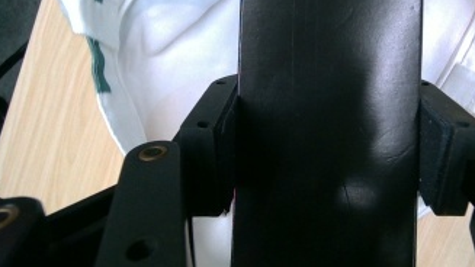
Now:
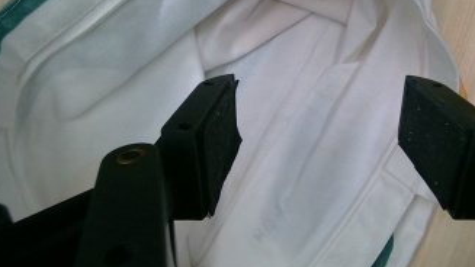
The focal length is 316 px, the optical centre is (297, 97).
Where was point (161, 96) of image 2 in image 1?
[229, 35]
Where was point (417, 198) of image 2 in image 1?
hidden
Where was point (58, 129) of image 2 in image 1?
[144, 63]
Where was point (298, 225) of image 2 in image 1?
hidden
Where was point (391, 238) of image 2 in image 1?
hidden
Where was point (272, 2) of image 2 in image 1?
out of view
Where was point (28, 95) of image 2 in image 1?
[125, 26]
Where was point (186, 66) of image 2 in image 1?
hidden
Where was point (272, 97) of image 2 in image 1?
hidden
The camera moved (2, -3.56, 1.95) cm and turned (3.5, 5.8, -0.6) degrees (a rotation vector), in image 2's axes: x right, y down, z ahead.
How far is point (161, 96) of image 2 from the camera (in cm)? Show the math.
In image 1: (229, 35)
Lens distortion: small
Without the rotation = (229, 35) rotated by (-3.5, -5.8, 0.6) degrees = (196, 53)
Shift in y = 53 − 96 = -43 px
Pixels from centre = 53 − 97 = -44 px
Depth = (focal length × move down − pixels from centre × move ahead) ÷ shift = (316 × (-3.56) − (-44) × 1.95) ÷ (-43) = (-1124.96 − (-85.8)) ÷ (-43) = -1039.16 ÷ (-43) = 24.2 cm
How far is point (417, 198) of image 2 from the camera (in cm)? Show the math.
In image 1: hidden, so can't triangulate
Depth ≈ 20.1 cm
